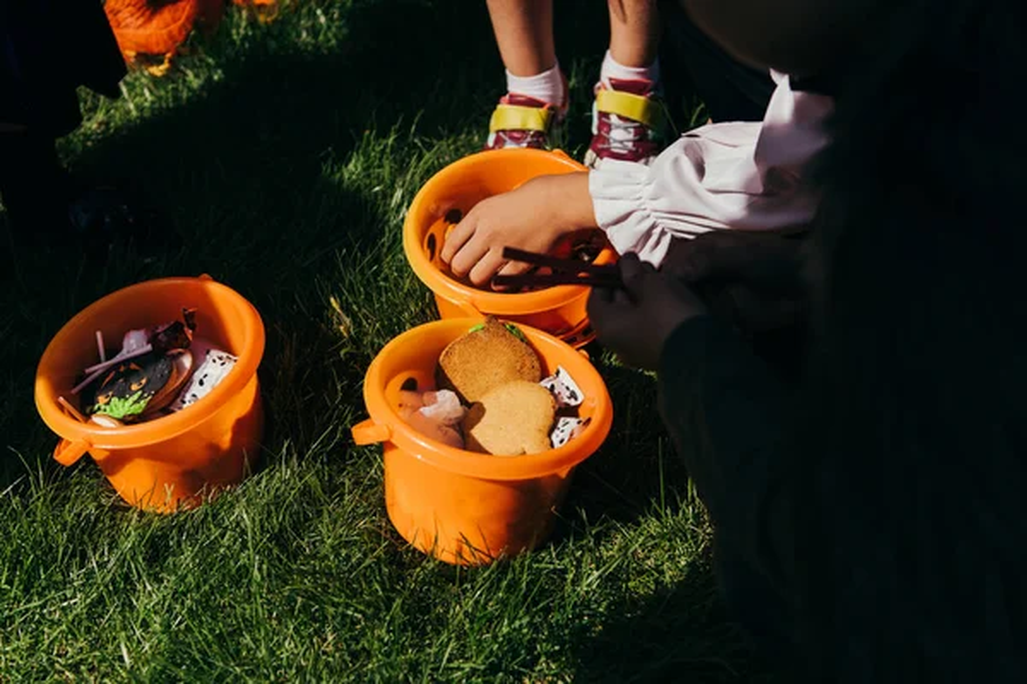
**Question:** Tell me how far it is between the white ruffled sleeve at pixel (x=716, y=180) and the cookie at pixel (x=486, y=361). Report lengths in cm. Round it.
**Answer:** Estimated: 22 centimetres.

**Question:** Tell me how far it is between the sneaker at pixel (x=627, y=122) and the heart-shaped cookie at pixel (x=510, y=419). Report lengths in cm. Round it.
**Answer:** Estimated: 39 centimetres.

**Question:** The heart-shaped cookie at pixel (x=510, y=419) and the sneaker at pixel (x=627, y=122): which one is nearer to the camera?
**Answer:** That's the heart-shaped cookie.

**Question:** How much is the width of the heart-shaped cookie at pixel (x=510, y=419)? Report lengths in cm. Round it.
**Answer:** Looks like 7 centimetres.

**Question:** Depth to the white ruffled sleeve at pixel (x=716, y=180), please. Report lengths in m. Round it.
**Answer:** It's about 1.13 metres away.

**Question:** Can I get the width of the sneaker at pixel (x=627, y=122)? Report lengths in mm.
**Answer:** Close to 68 millimetres.

